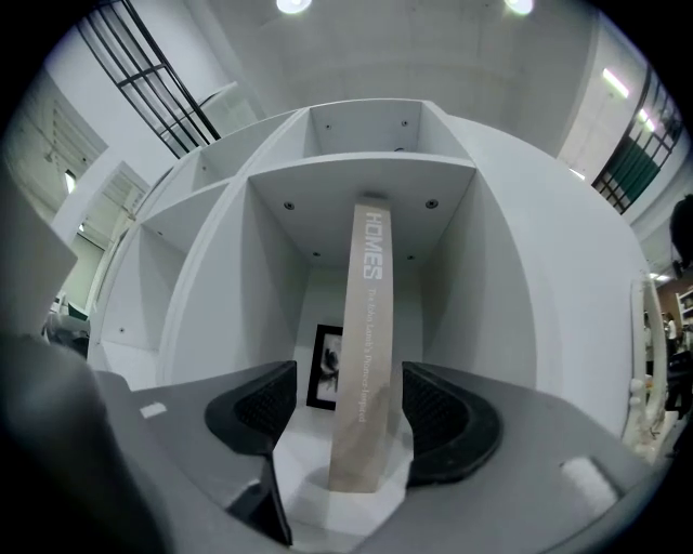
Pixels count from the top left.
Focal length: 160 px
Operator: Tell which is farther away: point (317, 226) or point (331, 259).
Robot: point (331, 259)
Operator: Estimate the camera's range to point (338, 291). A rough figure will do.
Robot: about 34cm
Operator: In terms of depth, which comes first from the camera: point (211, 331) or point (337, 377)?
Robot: point (211, 331)
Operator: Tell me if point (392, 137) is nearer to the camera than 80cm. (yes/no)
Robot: yes
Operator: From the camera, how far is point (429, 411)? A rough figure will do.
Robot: about 6cm
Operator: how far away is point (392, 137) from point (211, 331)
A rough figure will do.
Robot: about 52cm
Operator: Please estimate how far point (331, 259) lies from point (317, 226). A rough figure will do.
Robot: about 10cm
